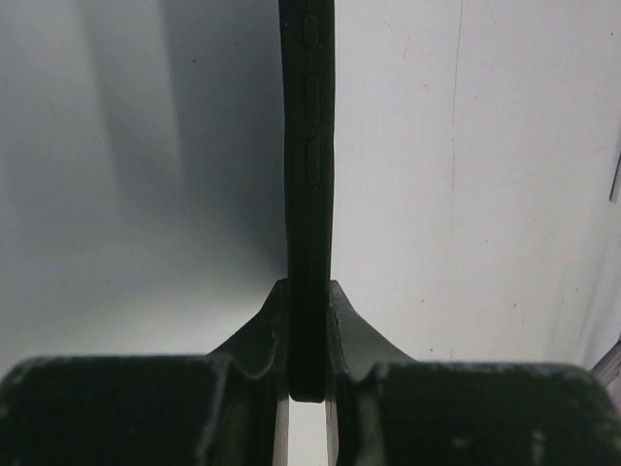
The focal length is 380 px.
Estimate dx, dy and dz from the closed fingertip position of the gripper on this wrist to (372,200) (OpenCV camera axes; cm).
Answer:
(3.3, -3.7, 5.6)

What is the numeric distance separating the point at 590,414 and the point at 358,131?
169mm

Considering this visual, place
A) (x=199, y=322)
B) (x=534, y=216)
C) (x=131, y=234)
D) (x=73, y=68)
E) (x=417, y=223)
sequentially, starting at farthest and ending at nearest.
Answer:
1. (x=534, y=216)
2. (x=417, y=223)
3. (x=199, y=322)
4. (x=131, y=234)
5. (x=73, y=68)

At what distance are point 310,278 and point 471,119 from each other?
19.7 centimetres

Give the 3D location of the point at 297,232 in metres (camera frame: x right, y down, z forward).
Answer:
(-0.004, -0.001, 0.097)

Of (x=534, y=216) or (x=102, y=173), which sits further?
(x=534, y=216)

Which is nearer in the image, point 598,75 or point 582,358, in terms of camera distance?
point 598,75

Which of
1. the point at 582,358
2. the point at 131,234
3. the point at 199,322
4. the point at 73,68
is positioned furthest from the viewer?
the point at 582,358

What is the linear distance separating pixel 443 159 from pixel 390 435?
224 mm

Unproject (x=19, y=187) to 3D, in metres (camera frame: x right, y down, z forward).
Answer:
(-0.086, -0.014, 0.110)

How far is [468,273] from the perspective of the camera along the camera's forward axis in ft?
0.973

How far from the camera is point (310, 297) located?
10.3 centimetres

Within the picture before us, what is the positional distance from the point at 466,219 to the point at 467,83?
94 mm

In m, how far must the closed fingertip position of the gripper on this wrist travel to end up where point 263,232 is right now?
0.031

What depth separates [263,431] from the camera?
0.201ft

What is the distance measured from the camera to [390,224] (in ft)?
0.724

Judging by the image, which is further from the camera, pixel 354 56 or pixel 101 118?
pixel 354 56

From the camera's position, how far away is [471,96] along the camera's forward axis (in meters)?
0.239

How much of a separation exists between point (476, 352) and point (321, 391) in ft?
0.956

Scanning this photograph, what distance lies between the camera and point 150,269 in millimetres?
140

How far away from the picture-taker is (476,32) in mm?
225

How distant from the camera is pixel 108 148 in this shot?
0.121 meters

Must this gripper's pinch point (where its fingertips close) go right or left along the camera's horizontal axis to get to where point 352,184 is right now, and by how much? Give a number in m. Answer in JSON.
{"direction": "right", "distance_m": 0.022}

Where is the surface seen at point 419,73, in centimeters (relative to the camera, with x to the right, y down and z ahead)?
(5.7, -8.8, 20.4)

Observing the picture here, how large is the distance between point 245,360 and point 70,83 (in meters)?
0.098

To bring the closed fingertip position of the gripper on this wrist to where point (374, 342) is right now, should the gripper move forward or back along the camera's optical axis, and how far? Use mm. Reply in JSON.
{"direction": "back", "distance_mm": 64}

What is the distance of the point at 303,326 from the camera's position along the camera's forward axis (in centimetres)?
10.4
